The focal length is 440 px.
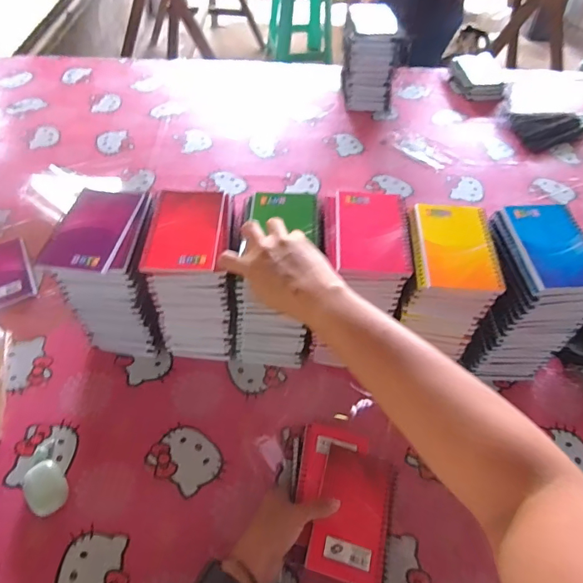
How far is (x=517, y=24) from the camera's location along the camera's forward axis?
1914mm

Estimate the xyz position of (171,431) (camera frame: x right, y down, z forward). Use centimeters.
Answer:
(-15.3, 17.8, 56.4)

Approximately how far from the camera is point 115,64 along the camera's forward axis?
1.12 meters

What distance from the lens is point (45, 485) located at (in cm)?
49.7

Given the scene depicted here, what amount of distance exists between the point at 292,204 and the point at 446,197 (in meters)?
0.37

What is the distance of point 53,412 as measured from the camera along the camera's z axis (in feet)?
1.87

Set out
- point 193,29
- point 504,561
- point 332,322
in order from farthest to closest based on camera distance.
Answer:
1. point 193,29
2. point 332,322
3. point 504,561

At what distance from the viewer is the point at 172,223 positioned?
1.758ft

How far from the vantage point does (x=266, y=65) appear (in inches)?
46.26

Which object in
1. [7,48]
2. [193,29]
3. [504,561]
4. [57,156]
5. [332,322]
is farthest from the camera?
[193,29]

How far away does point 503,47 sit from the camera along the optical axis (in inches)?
79.15

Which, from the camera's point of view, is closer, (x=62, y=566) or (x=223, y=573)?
(x=223, y=573)

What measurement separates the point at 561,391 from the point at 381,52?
0.74m

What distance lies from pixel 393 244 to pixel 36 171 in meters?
0.70

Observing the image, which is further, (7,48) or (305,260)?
(7,48)

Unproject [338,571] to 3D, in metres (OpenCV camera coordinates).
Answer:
(0.048, 0.284, 0.450)

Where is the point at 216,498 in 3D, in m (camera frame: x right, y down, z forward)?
(-0.088, 0.242, 0.518)

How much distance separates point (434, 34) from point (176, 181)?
1372 mm

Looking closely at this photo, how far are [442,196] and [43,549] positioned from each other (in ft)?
2.68

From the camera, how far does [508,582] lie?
26.0 cm

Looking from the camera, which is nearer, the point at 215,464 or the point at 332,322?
the point at 332,322

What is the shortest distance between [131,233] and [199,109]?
607 millimetres

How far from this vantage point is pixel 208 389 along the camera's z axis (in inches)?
23.63
